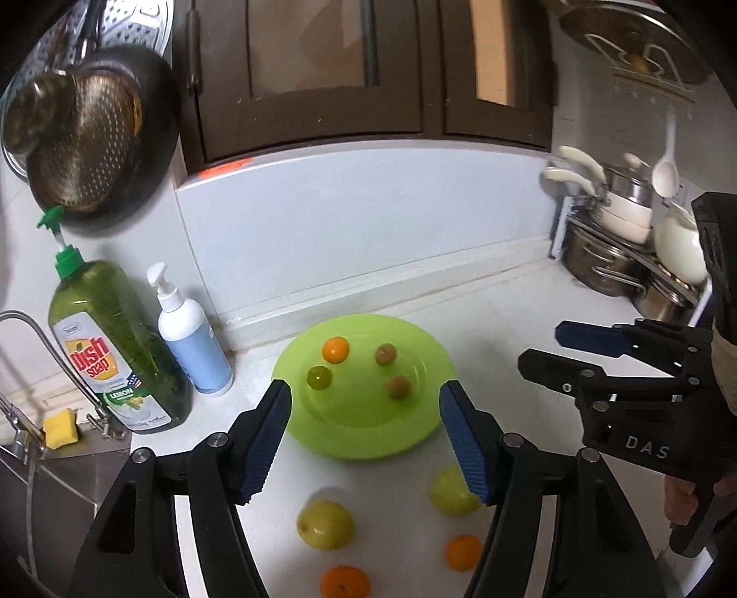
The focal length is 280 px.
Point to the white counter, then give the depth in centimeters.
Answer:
(507, 331), 39.9 centimeters

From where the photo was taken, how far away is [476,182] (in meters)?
0.41

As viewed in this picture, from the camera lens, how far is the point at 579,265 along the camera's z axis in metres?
0.49

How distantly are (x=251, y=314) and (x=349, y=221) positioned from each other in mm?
192

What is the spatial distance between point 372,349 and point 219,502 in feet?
1.09

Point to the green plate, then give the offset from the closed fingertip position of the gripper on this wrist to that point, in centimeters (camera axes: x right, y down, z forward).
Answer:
[424, 340], offset (7.9, 0.2, 23.9)

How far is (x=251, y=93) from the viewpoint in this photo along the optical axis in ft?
0.88

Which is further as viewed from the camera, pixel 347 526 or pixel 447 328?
pixel 447 328

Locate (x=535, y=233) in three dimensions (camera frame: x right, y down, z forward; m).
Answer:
(0.393, -0.181, 0.545)

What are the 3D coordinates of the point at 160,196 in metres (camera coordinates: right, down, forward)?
(-0.236, -0.135, 0.243)

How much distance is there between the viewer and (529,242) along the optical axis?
0.54 metres

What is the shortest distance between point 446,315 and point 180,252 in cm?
39.7

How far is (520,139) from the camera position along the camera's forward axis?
45.9cm

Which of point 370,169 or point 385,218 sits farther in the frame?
point 385,218

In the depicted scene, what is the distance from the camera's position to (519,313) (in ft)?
1.42

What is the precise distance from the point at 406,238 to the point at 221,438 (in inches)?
15.58

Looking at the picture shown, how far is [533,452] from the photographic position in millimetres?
65

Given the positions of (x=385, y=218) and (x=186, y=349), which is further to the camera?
(x=385, y=218)

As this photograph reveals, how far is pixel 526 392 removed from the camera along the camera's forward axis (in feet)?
1.01
